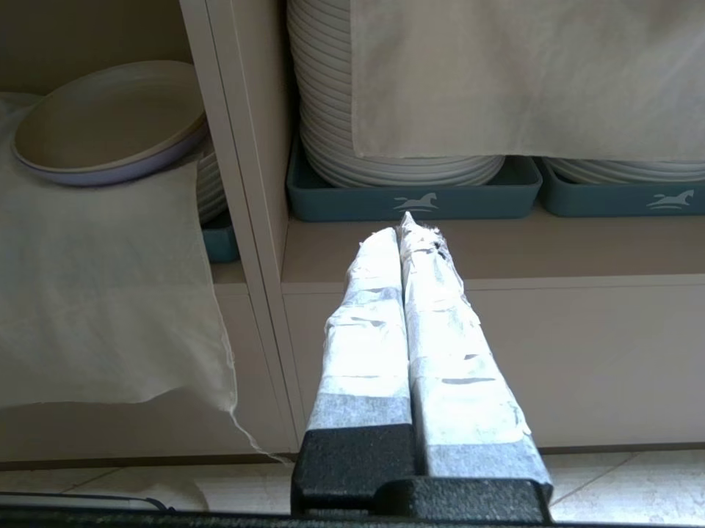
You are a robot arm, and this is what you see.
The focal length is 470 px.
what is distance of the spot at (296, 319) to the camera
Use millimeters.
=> 464 mm
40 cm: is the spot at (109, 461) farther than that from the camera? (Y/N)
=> Y
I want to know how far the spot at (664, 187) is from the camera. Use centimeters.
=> 46.1 cm
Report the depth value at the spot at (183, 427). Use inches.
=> 24.5 in
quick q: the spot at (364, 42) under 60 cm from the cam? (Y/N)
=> Y
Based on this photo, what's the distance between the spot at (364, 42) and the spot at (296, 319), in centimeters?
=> 25.5 cm
